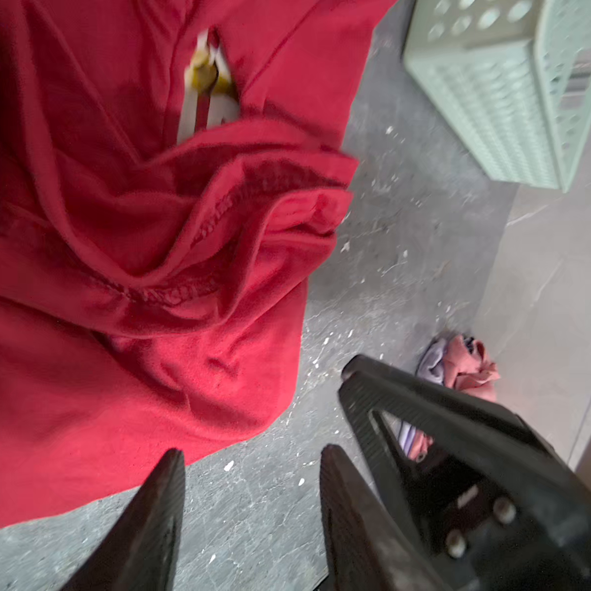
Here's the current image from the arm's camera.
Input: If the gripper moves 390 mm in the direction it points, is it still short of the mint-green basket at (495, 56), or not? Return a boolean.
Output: false
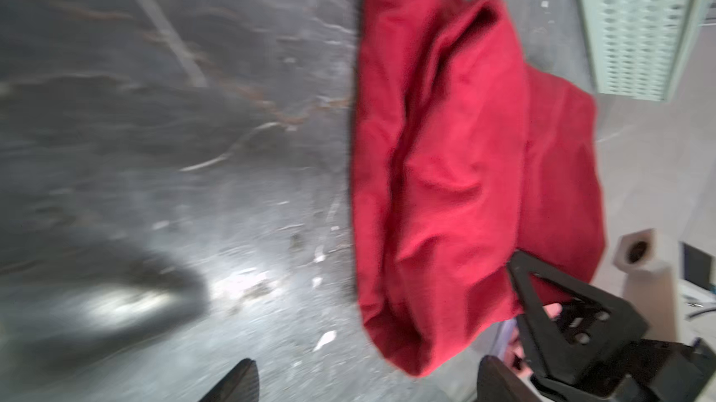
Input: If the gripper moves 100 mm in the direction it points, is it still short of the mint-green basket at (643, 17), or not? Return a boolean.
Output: true
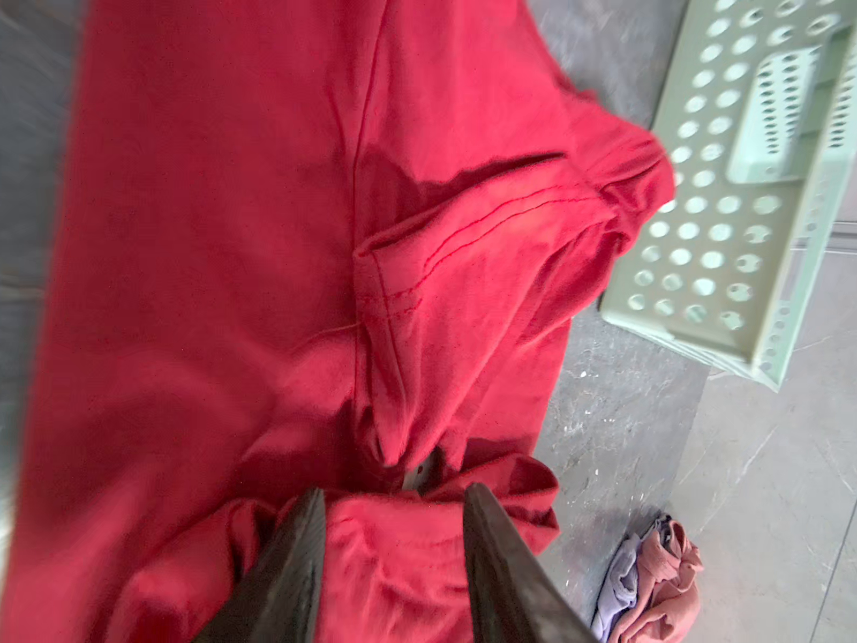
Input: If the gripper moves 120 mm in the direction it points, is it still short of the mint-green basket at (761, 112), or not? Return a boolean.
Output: true
